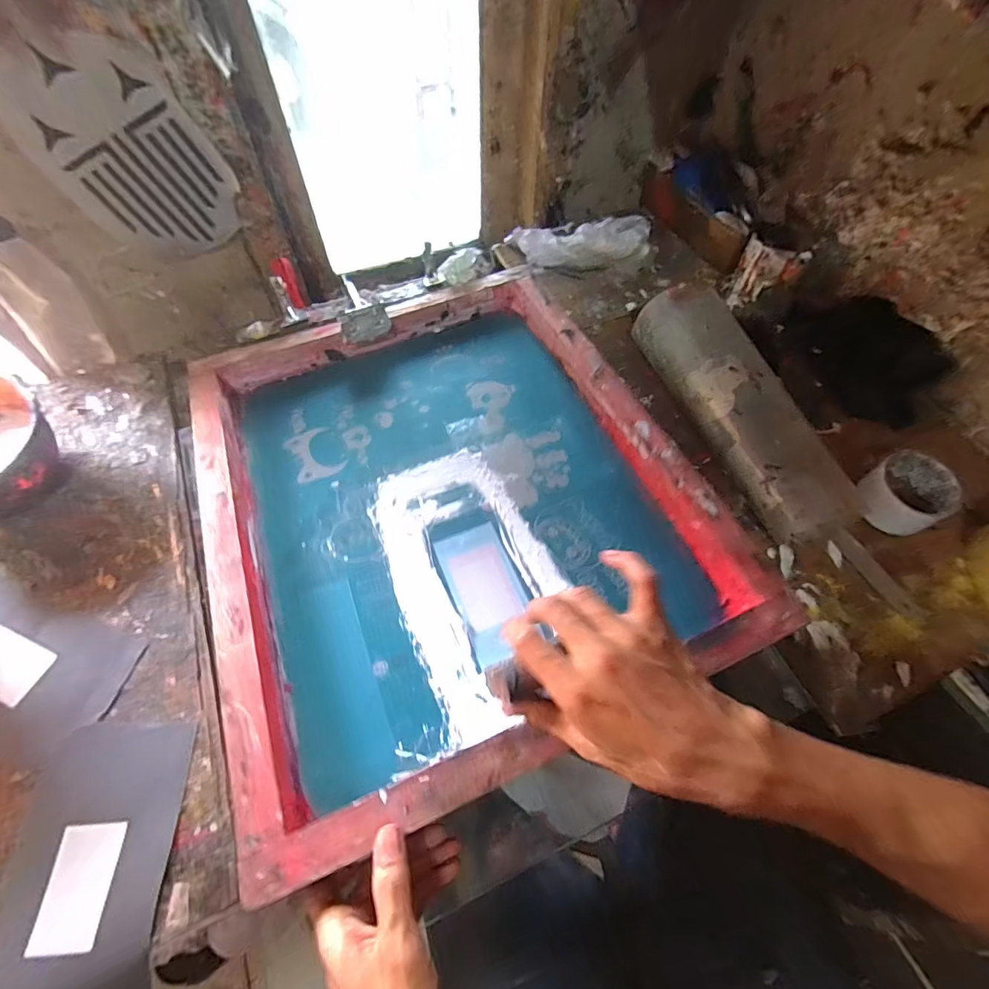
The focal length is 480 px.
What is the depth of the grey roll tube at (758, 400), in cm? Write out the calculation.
Edge pixels: (657, 293), (829, 531)
Real size ≈ 34.4 cm
Size in pixels = √((829 - 657)² + (531 - 293)²) = 294 px
Depth = focal length × real size / size in pixels = 480 × 34.4 / 294 = 56.2 cm
